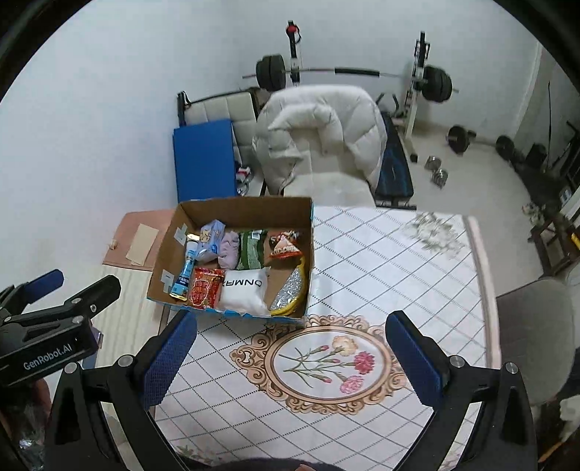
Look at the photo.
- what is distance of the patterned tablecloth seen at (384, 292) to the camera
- The camera sees the patterned tablecloth seen at (384, 292) at a depth of 453 millimetres.
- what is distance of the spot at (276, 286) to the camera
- The camera sees the spot at (276, 286) at a depth of 482 millimetres.
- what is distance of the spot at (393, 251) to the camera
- The camera sees the spot at (393, 251) at a depth of 500 millimetres.
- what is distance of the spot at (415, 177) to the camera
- The camera sees the spot at (415, 177) at a depth of 1540 millimetres.
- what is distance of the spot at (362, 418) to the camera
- The camera sees the spot at (362, 418) at a depth of 320 millimetres.
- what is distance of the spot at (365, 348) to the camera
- The camera sees the spot at (365, 348) at a depth of 397 millimetres.
